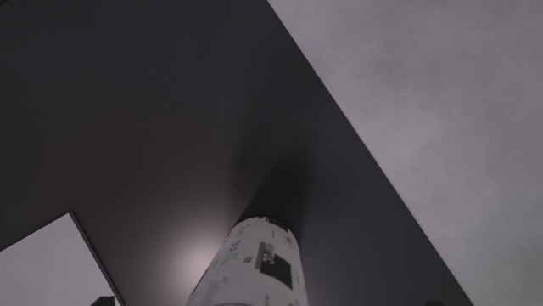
What's the depth to the tile at pixel (53,269) in inches? Return JSON.
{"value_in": 8.9}

Taking depth into account, what's the distance between the spot at (342,175) and the tile at pixel (53,269) in inches? Return JSON.
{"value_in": 8.4}

how far away is the spot at (473,82) from the can at pixel (254,269)
Measure in inches. Return JSON.
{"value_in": 7.9}

Which is nearest the camera out of the spot at (37,271) and the can at pixel (254,269)? Return JSON.
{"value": "can at pixel (254,269)"}

depth of the spot at (159,48)
Measure in inches. Return JSON.
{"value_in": 8.9}

Range to the spot at (342,175) in inches? Return JSON.
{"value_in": 8.8}

Estimate the distance between the camera and the spot at (337,220). Measure in inches. Return JSON.
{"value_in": 8.8}

What is the distance between the camera and the spot at (473,82) in inches? Return JSON.
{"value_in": 8.8}

